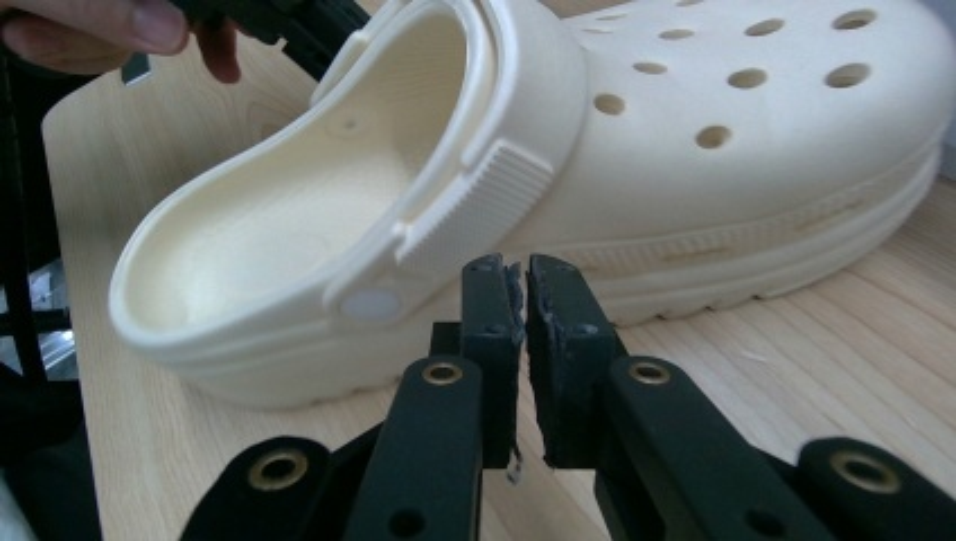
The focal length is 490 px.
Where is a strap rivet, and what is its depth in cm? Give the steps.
Location: (373, 305)
Edges: (341, 305), (400, 305)
Apparent size = 400 - 341 = 59 px
Real size ≈ 1.7 cm
Depth = focal length * real size / apparent size = 490 * 1.7 / 59 = 14.1 cm
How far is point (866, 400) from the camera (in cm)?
13.7
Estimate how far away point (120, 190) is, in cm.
27.5
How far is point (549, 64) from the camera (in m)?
0.119
